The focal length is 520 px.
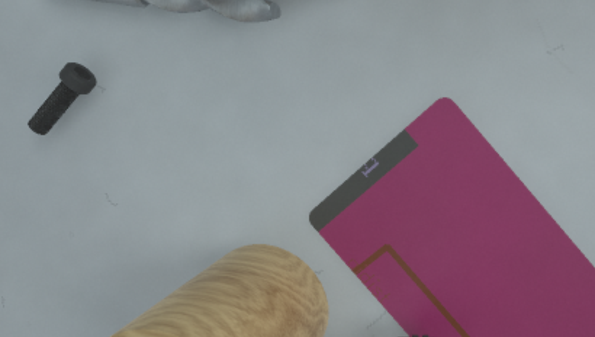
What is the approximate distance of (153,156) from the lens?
0.551ft

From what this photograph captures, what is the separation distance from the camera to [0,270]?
0.198m

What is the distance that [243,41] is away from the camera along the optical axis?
0.497 feet

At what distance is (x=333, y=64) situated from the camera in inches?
5.65

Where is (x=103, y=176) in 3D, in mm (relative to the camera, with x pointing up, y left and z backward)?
(-3, 60, -175)

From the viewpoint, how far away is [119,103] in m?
0.169

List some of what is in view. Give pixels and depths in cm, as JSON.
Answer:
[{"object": "card", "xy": [475, 265], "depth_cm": 13.8}, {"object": "bolt", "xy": [63, 96], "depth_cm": 16.7}]

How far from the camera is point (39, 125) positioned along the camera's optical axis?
0.171 metres

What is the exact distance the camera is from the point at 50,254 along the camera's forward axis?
189 millimetres

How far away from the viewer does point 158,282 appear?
0.176m
